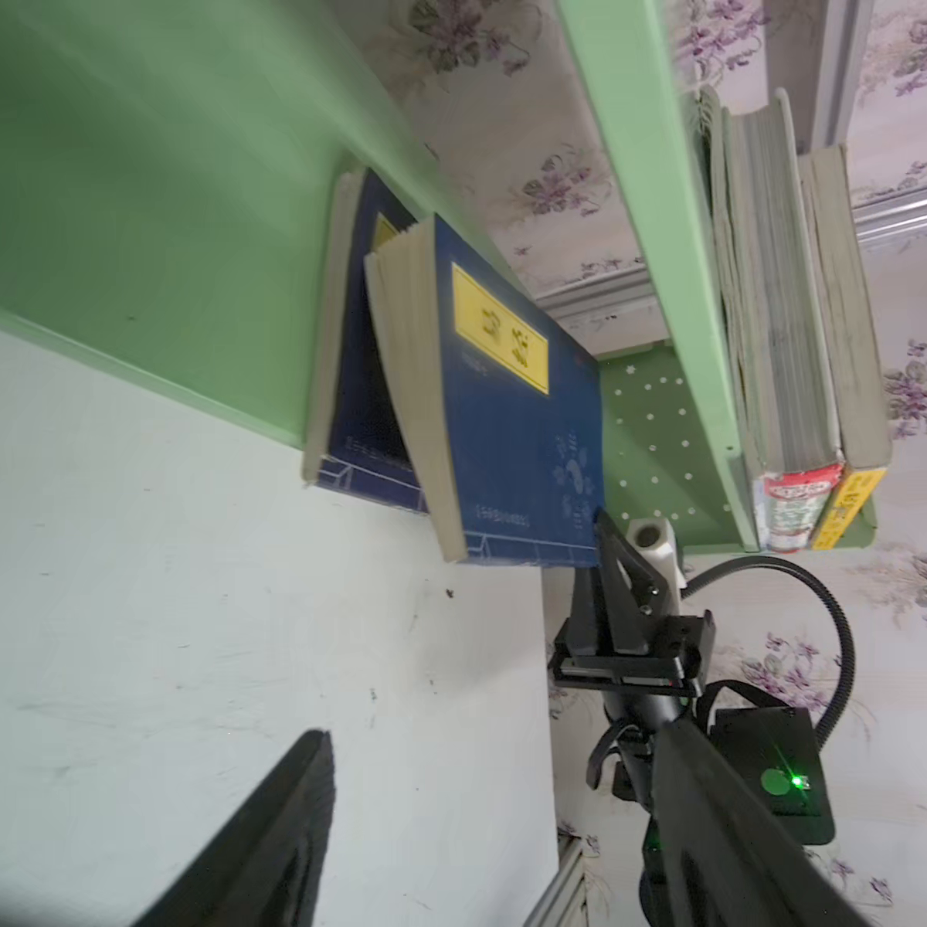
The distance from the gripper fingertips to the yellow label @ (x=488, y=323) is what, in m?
0.182
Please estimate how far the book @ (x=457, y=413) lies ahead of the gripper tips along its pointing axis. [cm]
13.0
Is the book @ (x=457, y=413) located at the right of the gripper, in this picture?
no
